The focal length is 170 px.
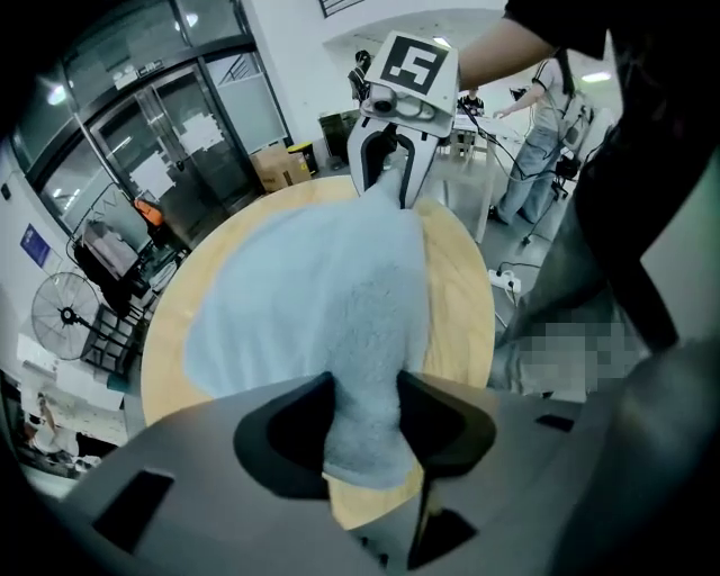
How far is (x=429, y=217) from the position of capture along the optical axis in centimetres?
20.6

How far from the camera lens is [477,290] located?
14.2 cm

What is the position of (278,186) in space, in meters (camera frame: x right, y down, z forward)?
(-1.167, -1.487, 2.055)

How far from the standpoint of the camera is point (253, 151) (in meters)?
1.98

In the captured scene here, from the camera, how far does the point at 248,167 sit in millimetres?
2025

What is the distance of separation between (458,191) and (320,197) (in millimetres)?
1843

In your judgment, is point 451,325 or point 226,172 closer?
point 451,325

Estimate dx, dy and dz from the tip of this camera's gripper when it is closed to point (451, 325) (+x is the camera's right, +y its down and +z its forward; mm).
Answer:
(69, -24, 21)

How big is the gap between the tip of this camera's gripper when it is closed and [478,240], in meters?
1.34

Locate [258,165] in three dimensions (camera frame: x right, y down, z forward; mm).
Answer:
(-1489, -1817, 1920)

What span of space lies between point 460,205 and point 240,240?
1.76 meters

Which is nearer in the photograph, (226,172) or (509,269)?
(509,269)

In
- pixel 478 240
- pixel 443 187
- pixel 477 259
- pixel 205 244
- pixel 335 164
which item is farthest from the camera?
pixel 335 164

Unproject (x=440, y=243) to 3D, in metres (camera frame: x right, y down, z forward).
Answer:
(0.092, -0.054, 0.180)

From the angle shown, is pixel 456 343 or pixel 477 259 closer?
pixel 456 343

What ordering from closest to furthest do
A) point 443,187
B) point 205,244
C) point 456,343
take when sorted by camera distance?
point 456,343 → point 205,244 → point 443,187

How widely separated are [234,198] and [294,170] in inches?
43.04

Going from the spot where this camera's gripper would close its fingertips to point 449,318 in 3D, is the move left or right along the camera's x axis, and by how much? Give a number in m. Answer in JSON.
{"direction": "right", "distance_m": 0.068}

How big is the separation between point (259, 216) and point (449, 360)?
1.397 ft

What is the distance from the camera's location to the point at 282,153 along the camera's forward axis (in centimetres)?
197.2

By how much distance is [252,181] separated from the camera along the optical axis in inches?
86.80

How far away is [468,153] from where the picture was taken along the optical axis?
107.3cm

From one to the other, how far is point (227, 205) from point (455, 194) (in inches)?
122.18

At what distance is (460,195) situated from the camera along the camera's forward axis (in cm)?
146.7

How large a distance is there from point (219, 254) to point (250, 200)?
9.606 ft

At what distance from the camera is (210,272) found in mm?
251
